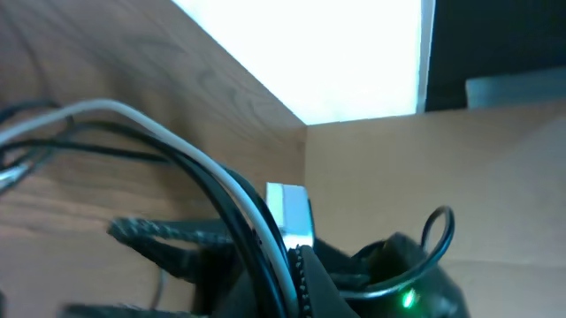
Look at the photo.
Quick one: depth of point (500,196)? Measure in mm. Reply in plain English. The camera sees point (500,196) at a depth of 740 mm.
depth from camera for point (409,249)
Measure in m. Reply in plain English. Looking through the camera, point (409,249) is about 0.191 m away.
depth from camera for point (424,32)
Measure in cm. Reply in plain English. The camera sees point (424,32) at a depth of 53.7 cm.
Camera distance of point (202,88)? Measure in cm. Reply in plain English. The z-distance from the camera to point (202,88) is 50.6 cm.
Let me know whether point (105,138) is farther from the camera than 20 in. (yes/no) no
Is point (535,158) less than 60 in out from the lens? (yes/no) yes
